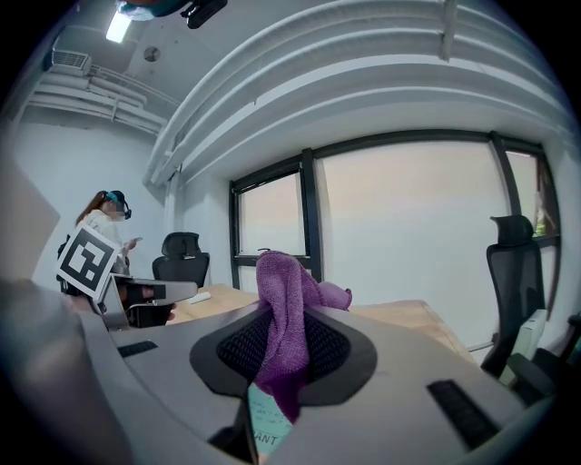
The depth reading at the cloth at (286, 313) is nine centimetres.
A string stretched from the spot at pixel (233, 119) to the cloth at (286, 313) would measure one hundred thirty-four centimetres.
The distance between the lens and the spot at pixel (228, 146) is one hundred six centimetres.
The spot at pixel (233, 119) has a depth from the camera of eighty-six centimetres.
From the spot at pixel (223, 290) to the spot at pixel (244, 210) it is eighty-two centimetres.
